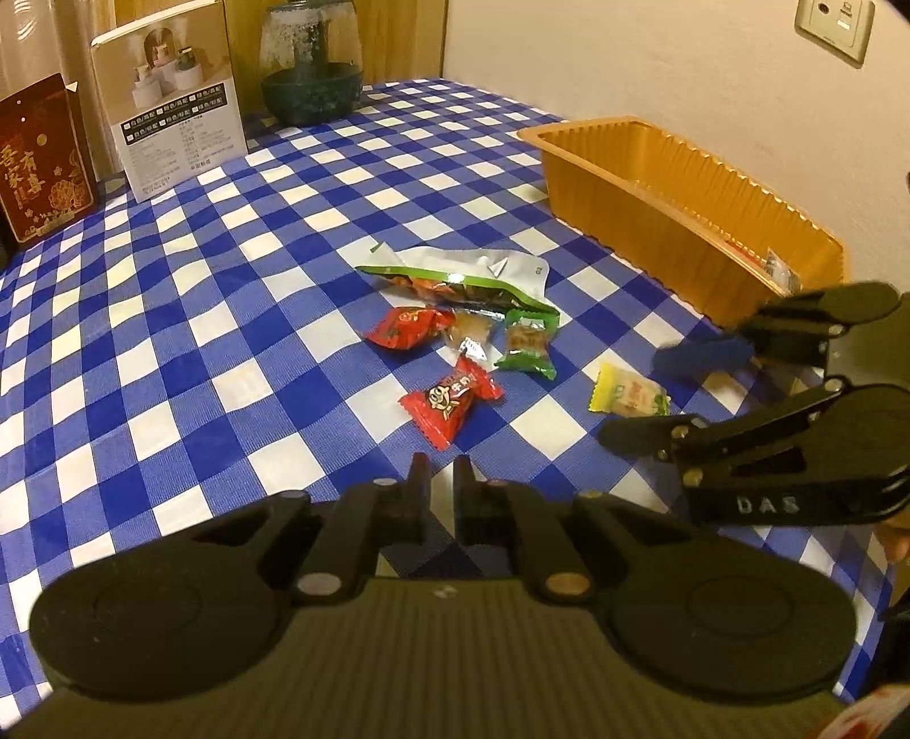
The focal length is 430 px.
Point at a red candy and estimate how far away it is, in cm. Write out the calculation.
Location: (441, 409)
Opposite edges: (419, 427), (485, 372)
Apparent span = sqrt((485 - 419)^2 + (427 - 372)^2) = 86 px
True span ≈ 3.9 cm
Depth = focal length * true span / apparent span = 430 * 3.9 / 86 = 19.5 cm
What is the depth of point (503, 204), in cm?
32.6
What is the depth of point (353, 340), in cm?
22.1
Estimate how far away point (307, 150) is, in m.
0.384
